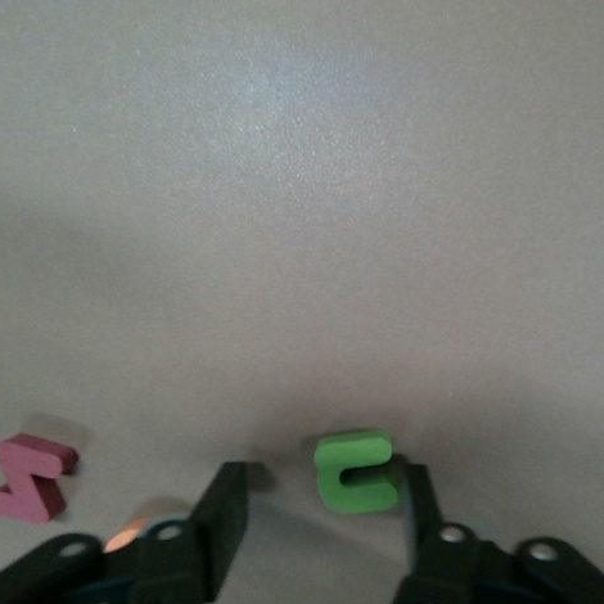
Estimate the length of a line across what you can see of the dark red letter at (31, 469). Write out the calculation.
Physical span ~ 2.6 cm
Edges: (18, 519), (41, 438)
Span in the image = sqrt((41 - 18)**2 + (519 - 438)**2) = 84 px
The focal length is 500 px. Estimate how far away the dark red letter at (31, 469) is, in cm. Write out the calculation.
Depth = focal length * physical span / span in the image = 500 * 2.6 / 84 = 15.5 cm
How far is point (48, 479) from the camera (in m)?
0.160
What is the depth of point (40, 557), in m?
0.102
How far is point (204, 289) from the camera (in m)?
0.158
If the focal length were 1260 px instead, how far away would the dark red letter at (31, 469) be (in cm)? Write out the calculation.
Depth = focal length * physical span / span in the image = 1260 * 2.6 / 84 = 39.0 cm
